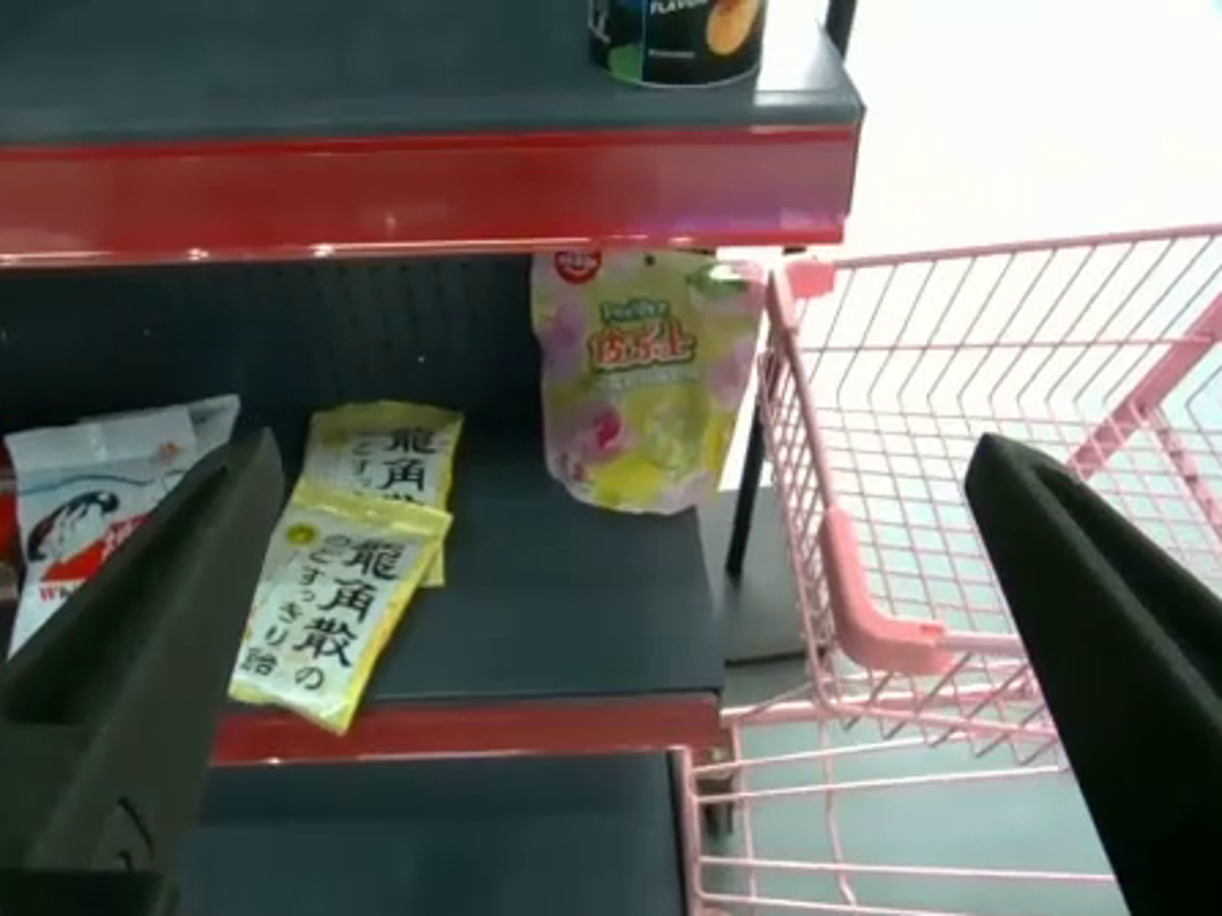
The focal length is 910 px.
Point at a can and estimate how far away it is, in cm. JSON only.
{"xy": [668, 42], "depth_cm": 31.4}
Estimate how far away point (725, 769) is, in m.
1.022
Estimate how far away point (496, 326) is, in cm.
75.2
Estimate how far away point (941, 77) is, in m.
2.441
